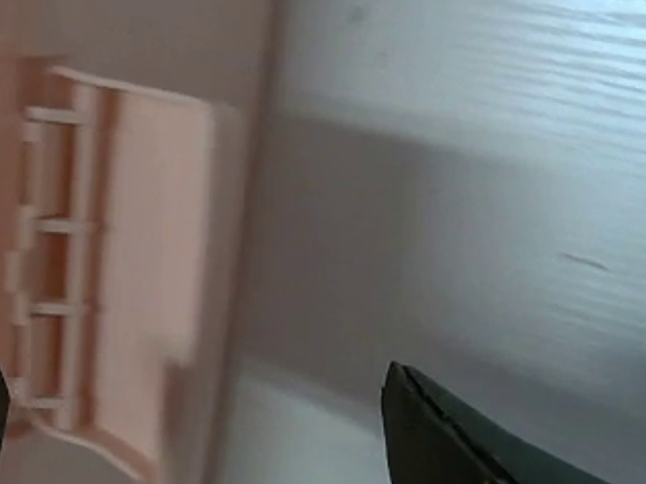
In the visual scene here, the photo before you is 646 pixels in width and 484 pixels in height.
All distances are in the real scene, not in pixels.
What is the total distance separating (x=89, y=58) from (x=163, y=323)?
6.4cm

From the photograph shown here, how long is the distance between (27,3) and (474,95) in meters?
0.120

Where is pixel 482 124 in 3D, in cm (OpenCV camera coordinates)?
(4.2, -3.2, 22.6)

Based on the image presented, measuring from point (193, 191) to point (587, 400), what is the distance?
0.405 feet

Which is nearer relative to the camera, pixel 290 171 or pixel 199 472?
pixel 290 171

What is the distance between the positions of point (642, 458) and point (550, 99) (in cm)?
9.5

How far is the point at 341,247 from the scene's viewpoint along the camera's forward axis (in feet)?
0.838

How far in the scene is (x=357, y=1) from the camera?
242mm

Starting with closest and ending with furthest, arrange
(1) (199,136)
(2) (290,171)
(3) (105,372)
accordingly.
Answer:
1. (1) (199,136)
2. (3) (105,372)
3. (2) (290,171)

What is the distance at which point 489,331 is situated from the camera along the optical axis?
23.1 cm

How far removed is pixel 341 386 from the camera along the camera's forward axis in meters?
0.262

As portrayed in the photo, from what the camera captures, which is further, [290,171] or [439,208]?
[290,171]

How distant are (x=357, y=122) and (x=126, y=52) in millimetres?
79

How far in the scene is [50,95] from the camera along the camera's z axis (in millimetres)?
172

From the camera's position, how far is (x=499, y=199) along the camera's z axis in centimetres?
22.6

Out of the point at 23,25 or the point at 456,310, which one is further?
the point at 456,310

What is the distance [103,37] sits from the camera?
186 mm

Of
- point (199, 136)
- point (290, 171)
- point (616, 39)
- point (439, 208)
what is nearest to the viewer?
point (199, 136)

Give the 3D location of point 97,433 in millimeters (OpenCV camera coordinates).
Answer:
(-53, 45, 182)

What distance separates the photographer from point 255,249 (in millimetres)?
274

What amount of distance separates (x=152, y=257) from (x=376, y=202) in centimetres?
9.6

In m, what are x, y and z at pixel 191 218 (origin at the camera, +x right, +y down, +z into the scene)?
(-0.027, -0.005, 0.161)

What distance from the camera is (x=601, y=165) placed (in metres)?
0.210
